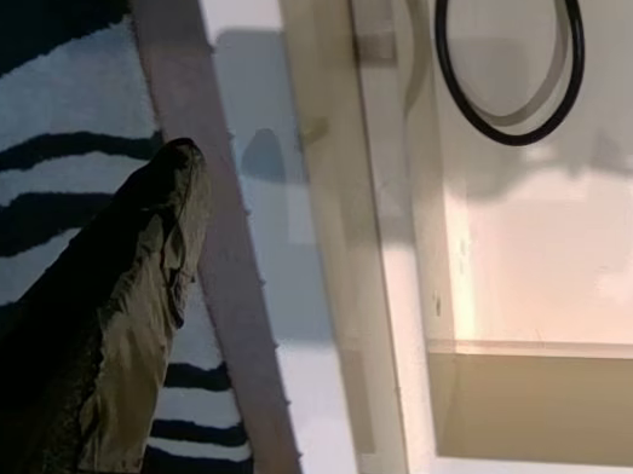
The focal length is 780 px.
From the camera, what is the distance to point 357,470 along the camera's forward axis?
0.799 ft

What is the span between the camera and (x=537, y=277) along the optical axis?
33.4 cm

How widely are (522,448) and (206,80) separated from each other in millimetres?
442

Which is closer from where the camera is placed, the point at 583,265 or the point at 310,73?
the point at 310,73

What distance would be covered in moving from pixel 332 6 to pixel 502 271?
16.8cm

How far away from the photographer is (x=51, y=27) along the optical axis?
2.136 ft

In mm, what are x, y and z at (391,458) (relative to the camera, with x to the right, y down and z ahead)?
(28, 81, 285)

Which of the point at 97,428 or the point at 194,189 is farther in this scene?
the point at 194,189

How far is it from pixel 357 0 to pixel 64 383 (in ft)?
0.555

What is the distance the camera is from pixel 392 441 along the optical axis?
0.947 ft

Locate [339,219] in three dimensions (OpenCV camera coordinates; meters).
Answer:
(0.007, -0.005, 0.224)

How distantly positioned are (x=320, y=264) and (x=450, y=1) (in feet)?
0.430

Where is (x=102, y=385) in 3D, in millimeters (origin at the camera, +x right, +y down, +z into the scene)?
(-23, 16, 91)

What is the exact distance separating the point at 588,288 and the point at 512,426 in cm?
6.9

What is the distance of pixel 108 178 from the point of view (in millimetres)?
719

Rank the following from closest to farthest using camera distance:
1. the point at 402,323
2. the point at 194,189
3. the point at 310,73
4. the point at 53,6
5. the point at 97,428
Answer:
the point at 97,428 < the point at 194,189 < the point at 310,73 < the point at 402,323 < the point at 53,6

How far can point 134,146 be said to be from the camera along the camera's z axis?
0.693 metres

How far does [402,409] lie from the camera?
0.986 ft

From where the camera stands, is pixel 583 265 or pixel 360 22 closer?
pixel 360 22

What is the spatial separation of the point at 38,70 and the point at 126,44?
0.269ft

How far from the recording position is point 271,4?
0.178m

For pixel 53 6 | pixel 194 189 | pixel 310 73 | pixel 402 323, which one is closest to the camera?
pixel 194 189

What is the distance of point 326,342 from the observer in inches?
8.70
